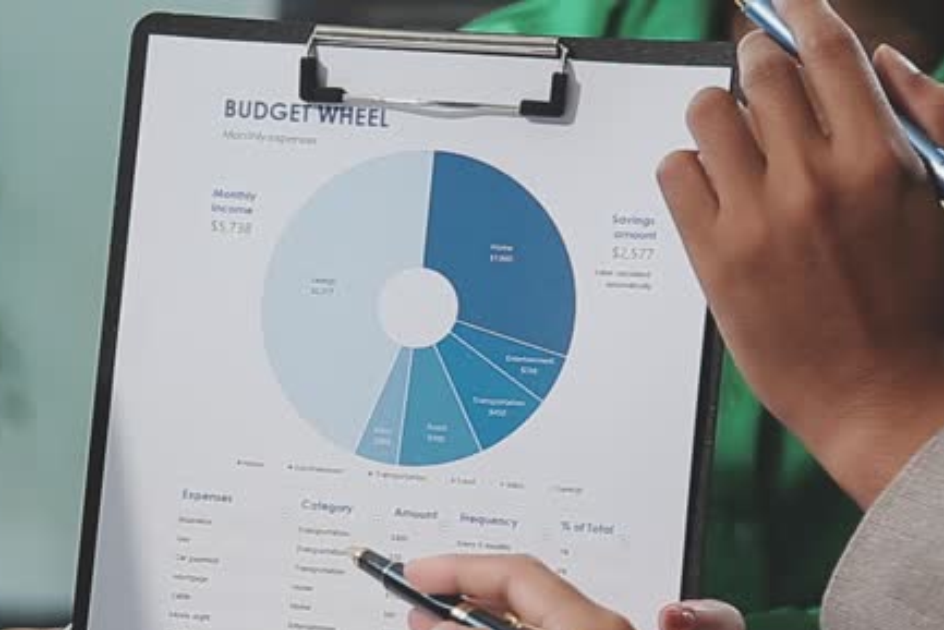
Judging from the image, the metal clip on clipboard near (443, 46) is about 0.09 m long.
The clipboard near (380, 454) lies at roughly 1.19 m from the camera.
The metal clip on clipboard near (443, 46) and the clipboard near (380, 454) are 0.15 m apart.
